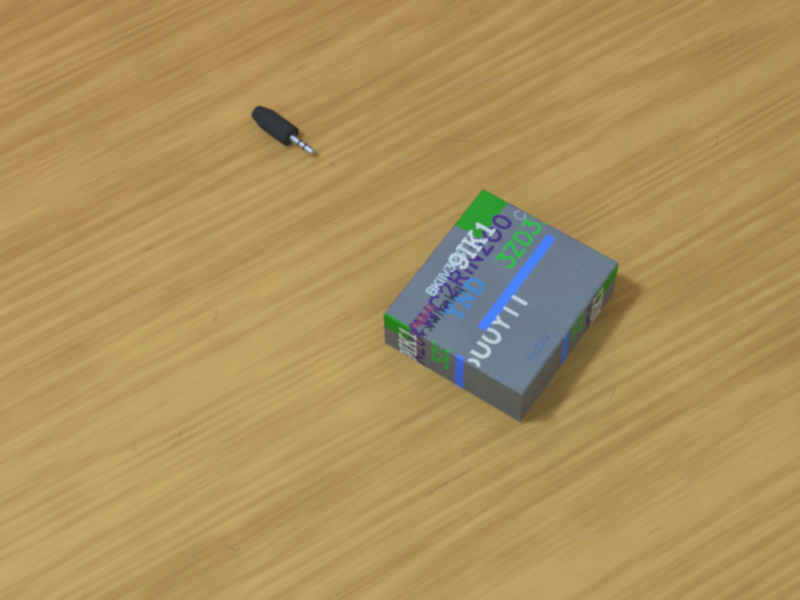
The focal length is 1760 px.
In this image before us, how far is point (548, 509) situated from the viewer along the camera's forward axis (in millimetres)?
737

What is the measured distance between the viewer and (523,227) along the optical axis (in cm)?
77.7

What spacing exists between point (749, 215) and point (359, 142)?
0.185m

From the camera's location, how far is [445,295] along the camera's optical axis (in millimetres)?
760

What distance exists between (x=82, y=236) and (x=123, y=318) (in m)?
0.049

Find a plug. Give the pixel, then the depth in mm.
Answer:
(279,128), 828 mm

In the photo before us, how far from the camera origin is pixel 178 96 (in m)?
0.851

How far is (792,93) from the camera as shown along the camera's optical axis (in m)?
0.845

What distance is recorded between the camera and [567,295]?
759 mm

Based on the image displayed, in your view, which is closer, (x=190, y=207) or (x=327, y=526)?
(x=327, y=526)

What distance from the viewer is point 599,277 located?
76.3cm

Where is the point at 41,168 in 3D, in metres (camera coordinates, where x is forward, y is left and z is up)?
(0.831, 0.169, 0.062)

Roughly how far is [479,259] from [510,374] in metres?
0.058

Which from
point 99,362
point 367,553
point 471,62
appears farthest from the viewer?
point 471,62

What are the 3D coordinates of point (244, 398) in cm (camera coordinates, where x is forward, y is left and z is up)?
(76.6, 6.8, -4.3)

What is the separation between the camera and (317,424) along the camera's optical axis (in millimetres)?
759

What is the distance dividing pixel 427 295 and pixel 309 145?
111mm

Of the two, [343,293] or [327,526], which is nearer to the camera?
[327,526]
